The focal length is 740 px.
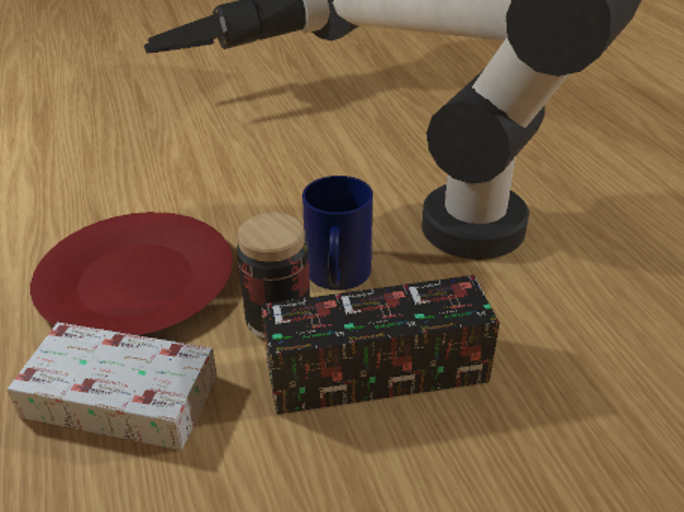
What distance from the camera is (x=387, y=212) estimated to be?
3.099ft

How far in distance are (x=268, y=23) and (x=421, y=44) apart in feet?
1.279

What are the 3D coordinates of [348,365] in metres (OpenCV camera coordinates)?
(0.005, 0.098, 0.662)

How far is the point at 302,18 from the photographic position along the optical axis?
1.084 m

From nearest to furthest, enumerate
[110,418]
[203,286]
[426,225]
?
[110,418], [203,286], [426,225]

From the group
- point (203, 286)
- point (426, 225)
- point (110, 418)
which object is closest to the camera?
point (110, 418)

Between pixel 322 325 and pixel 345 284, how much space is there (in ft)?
0.525

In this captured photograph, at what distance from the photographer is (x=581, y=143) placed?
42.27 inches

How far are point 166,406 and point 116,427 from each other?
5.4 centimetres

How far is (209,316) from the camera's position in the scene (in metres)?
0.793

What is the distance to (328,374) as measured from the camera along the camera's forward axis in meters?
0.665

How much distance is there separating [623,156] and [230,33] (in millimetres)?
565

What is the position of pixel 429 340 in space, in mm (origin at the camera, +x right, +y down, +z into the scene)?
(77, 75, 663)

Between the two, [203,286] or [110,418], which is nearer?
[110,418]

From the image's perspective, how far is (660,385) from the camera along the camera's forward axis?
2.339 feet

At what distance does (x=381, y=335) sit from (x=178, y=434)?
0.649 ft

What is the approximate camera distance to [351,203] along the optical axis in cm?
83.7

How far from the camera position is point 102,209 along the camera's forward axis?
0.958m

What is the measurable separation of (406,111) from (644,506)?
0.710 meters

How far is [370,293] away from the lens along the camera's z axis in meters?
0.699

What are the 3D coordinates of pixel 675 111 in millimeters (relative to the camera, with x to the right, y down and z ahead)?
(493, -213, 1143)
